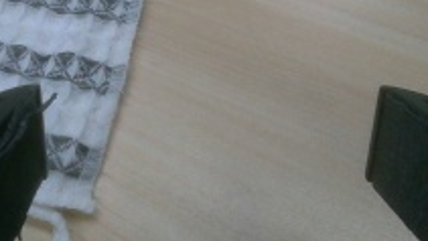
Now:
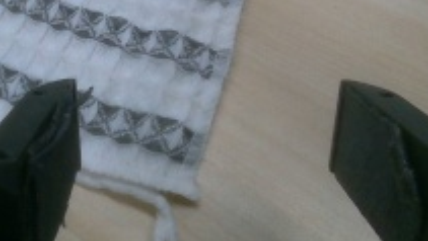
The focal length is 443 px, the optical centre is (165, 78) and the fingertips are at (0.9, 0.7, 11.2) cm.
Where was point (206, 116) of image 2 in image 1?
[102, 131]
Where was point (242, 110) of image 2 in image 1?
[140, 122]
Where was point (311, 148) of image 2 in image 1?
[215, 155]
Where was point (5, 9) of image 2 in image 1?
out of view
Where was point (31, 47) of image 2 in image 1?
out of view
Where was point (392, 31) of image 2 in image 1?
[298, 36]
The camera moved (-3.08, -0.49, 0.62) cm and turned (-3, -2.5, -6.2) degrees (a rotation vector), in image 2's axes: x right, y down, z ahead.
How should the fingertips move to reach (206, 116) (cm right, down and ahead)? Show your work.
Match in image 1: (102, 131)
Lens distortion: small
Without the rotation = (102, 131) rotated by (3, 2.5, 6.2) degrees = (118, 101)
Disparity in x = 118 - 206 = -88 px
Pixels from centre = 118 - 165 = -47 px
Depth = (focal length * move right - pixels from centre * move ahead) / disparity = (443 * (-3.08) - (-47) * 0.62) / (-88) = (-1364.44 - (-29.14)) / (-88) = -1335.3 / (-88) = 15.2 cm
Right of the camera = (x - centre x) * depth / focal length = (206 - 165) * 15.2 / 443 = 1.4 cm
Down from the camera = (y - centre y) * depth / focal length = (116 - 78) * 15.2 / 443 = 1.3 cm
From the fingertips = (right, down, depth) - fingertips = (1.4, 1.3, 15.2) - (0.9, 0.7, 11.2) = (0.5, 0.6, 4.0) cm
Between the fingers? no
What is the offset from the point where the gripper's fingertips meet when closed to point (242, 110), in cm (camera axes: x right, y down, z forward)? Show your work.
Match in image 1: (140, 122)
Lens distortion: small
Without the rotation = (140, 122) rotated by (3, 2.5, 6.2) degrees = (156, 97)
Disparity in x = 156 - 242 = -86 px
Pixels from centre = 156 - 165 = -9 px
Depth = (focal length * move right - pixels from centre * move ahead) / disparity = (443 * (-3.08) - (-9) * 0.62) / (-86) = (-1364.44 - (-5.58)) / (-86) = -1358.86 / (-86) = 15.8 cm
Right of the camera = (x - centre x) * depth / focal length = (242 - 165) * 15.8 / 443 = 2.7 cm
Down from the camera = (y - centre y) * depth / focal length = (110 - 78) * 15.8 / 443 = 1.1 cm
From the fingertips = (right, down, depth) - fingertips = (2.7, 1.1, 15.8) - (0.9, 0.7, 11.2) = (1.8, 0.4, 4.6) cm
Between the fingers? no
